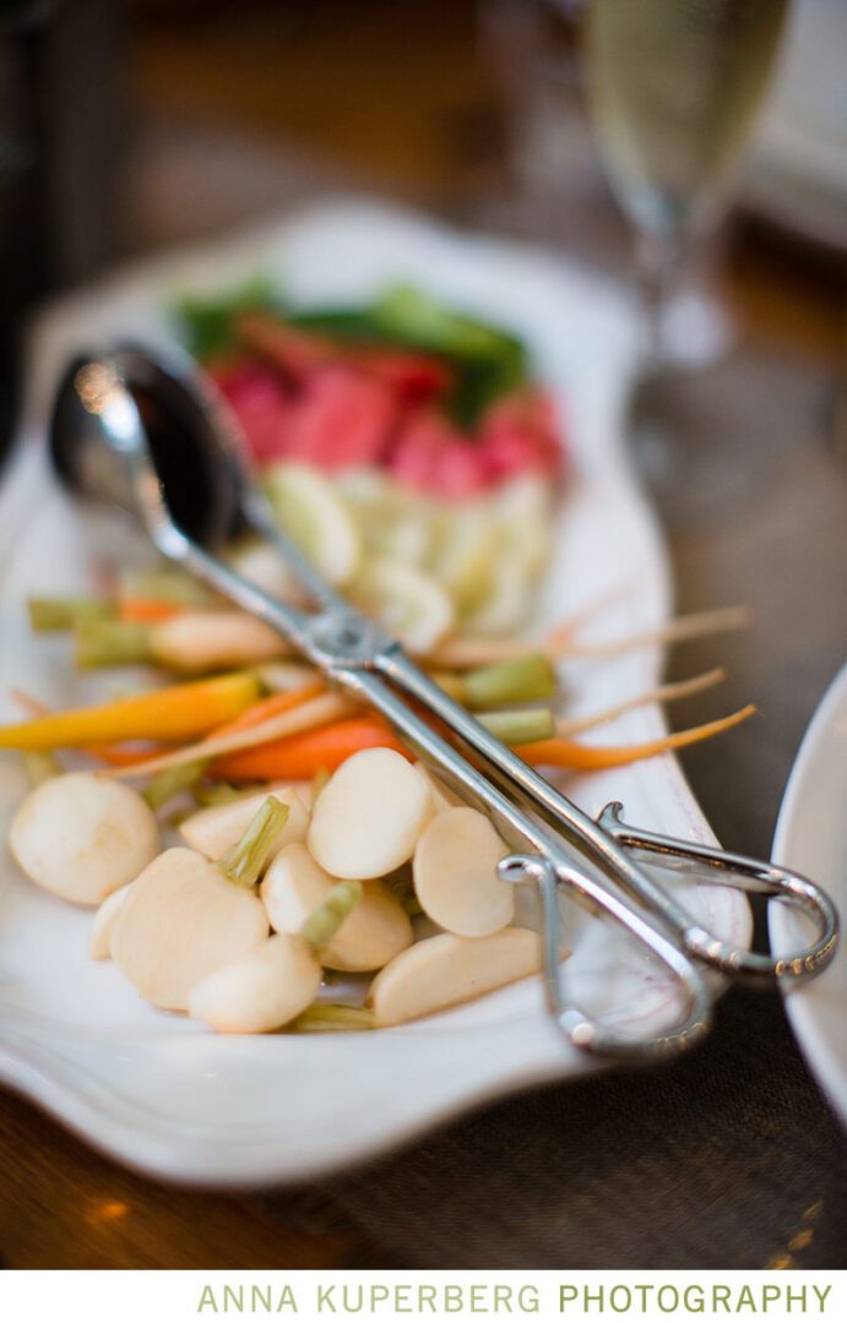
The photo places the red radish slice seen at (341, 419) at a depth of 617 millimetres.
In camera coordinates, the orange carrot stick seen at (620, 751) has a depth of 473 millimetres.
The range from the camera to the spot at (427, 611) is 531 millimetres.
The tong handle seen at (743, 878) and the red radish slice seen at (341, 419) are 251 millimetres apart.
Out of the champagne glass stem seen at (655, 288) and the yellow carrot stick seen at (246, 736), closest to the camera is the yellow carrot stick.
